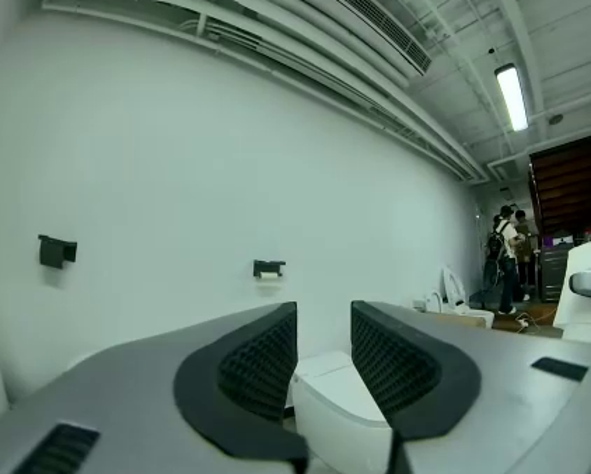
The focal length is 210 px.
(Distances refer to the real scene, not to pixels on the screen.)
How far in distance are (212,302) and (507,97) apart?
9.633 ft

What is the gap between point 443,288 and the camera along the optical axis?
2525mm

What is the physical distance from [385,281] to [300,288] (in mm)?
932

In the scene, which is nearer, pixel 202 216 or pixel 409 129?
pixel 202 216

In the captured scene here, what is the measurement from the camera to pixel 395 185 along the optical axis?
208.6 cm

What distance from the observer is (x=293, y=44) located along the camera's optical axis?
110.2 cm

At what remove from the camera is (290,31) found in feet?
3.478

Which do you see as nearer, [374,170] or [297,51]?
[297,51]

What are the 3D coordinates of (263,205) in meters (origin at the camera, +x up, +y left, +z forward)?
(0.203, 0.208, 1.376)

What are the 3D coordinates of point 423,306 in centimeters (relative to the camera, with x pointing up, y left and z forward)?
(-72.8, -123.2, 185.4)

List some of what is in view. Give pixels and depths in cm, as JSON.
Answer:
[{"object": "holder", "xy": [268, 269], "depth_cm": 134.8}]

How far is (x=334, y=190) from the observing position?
165.7 centimetres

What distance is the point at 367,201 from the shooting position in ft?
6.052

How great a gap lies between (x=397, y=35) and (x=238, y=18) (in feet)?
3.716

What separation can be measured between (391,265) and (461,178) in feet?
9.017

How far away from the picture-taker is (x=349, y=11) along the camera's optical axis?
88.6cm

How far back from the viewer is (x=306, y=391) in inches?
42.47

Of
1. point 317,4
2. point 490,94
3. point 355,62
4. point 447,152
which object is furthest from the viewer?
point 447,152
